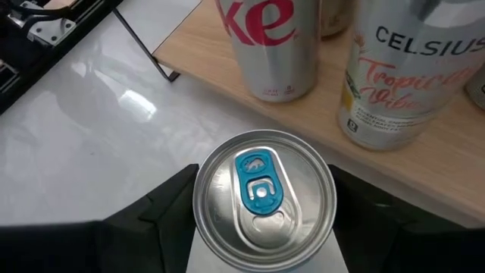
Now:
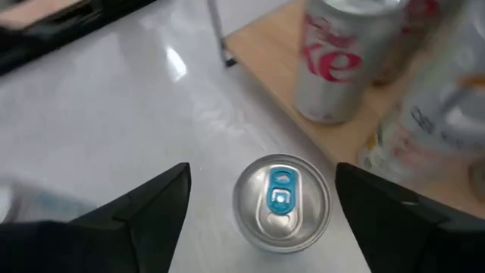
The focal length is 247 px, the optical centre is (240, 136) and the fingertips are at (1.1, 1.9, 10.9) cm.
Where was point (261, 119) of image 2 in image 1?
[226, 122]
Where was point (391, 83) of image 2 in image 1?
[343, 32]
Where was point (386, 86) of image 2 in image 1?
[339, 36]
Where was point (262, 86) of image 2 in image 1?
[212, 87]
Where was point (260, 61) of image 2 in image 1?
[199, 61]
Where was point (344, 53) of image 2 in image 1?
[270, 1]
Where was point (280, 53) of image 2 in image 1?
[216, 44]
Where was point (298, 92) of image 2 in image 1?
[247, 76]
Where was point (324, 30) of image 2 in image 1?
out of view
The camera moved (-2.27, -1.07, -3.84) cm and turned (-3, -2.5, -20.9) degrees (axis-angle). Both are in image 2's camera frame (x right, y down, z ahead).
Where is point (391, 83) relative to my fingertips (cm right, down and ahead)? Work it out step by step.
Same point in image 1: (343, 32)
Lens distortion: small
With the camera's turn undone = (343, 32) rotated by (3, 2.5, 20.9) degrees = (392, 62)
Shift in y = 62 - 83 = -21 px
Pixels from centre = 62 - 136 = -74 px
Depth = (focal length * move down - pixels from centre * move ahead) / shift = (247 * (-1.07) - (-74) * (-3.84)) / (-21) = (-264.29 - 284.16) / (-21) = -548.45 / (-21) = 26.1 cm
Right of the camera: about 16.2 cm
Down from the camera: about -5.7 cm
From the fingertips = (right, down, depth) - fingertips = (16.2, -5.7, 26.1) - (1.1, 1.9, 10.9) = (15.1, -7.6, 15.2) cm
Between the fingers? no
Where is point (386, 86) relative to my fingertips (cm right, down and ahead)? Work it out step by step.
Same point in image 1: (339, 36)
Lens distortion: small
With the camera's turn undone = (339, 36) rotated by (3, 2.5, 20.9) degrees = (387, 65)
Shift in y = 65 - 86 = -21 px
Pixels from centre = 65 - 136 = -71 px
Depth = (focal length * move down - pixels from centre * move ahead) / shift = (247 * (-1.07) - (-71) * (-3.84)) / (-21) = (-264.29 - 272.64) / (-21) = -536.93 / (-21) = 25.6 cm
Right of the camera: about 15.4 cm
Down from the camera: about -5.2 cm
From the fingertips = (right, down, depth) - fingertips = (15.4, -5.2, 25.6) - (1.1, 1.9, 10.9) = (14.3, -7.1, 14.7) cm
Between the fingers? no
